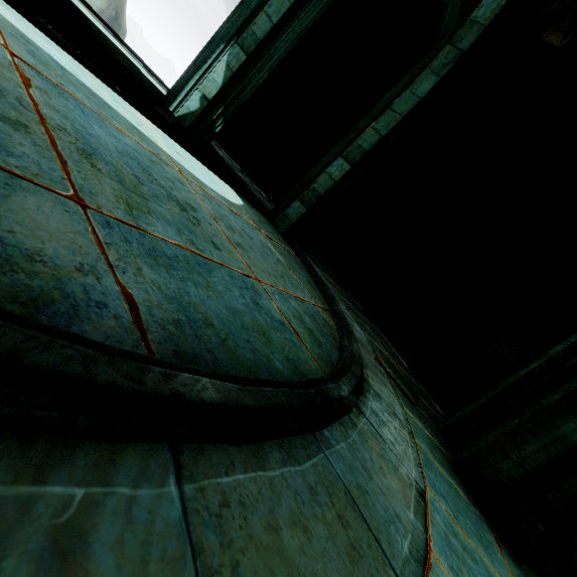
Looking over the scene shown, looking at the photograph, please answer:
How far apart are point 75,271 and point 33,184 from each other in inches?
18.8

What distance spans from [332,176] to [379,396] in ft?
15.9

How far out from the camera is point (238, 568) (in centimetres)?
72

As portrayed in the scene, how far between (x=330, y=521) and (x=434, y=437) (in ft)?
10.7

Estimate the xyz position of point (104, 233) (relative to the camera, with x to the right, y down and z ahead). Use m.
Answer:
(-0.82, -0.25, 1.42)

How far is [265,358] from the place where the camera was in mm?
1811

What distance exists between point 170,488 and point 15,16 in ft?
13.4

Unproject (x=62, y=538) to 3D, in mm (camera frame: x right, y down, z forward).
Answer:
(-375, 415, 513)

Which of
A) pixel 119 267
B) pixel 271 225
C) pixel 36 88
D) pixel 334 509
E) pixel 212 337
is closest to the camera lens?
pixel 334 509

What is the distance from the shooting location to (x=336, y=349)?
11.0 ft

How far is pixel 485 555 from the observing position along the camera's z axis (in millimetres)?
2183

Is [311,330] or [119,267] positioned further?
[311,330]

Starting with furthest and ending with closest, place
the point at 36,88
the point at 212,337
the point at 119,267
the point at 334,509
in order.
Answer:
the point at 36,88, the point at 212,337, the point at 119,267, the point at 334,509

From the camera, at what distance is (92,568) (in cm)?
51

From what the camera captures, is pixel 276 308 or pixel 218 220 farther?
pixel 218 220

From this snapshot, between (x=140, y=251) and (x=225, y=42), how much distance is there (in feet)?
23.7

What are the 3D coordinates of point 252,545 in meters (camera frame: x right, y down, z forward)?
(-0.09, 0.65, 0.79)

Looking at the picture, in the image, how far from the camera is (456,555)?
1.78 m

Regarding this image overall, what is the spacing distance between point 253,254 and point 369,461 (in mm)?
2333

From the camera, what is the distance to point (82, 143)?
196cm

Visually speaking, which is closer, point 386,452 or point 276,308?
point 386,452

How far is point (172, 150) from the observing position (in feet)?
13.4

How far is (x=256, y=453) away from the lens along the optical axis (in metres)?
1.05
